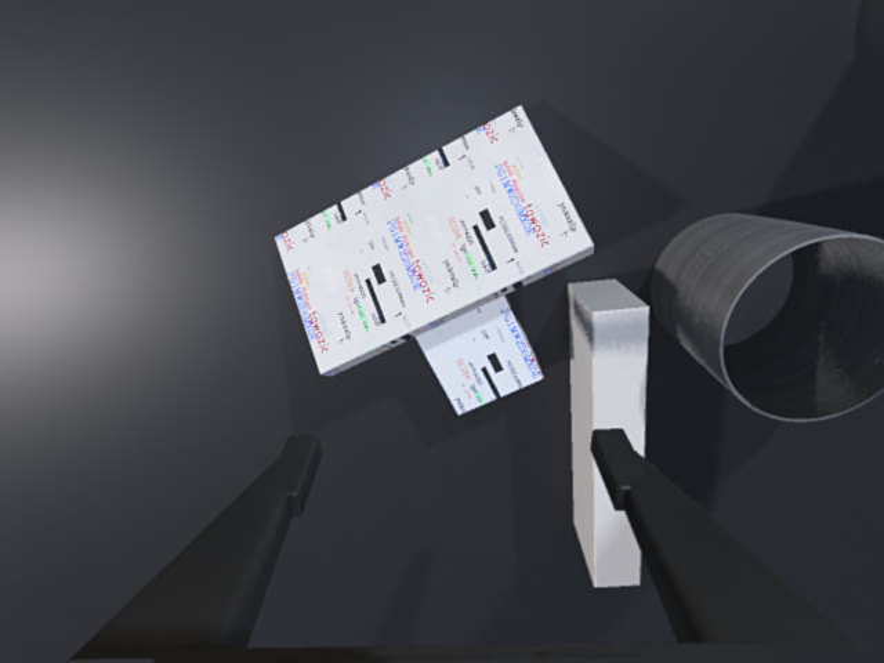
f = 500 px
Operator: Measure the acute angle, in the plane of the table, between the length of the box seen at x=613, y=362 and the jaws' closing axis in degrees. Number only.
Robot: 86
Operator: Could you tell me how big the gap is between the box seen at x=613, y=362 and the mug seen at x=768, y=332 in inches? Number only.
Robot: 0.6
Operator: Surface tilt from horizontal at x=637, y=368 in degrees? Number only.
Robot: 0
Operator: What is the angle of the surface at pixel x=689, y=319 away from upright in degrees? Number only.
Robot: 1
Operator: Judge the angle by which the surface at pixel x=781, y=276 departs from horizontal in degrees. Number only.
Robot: 0
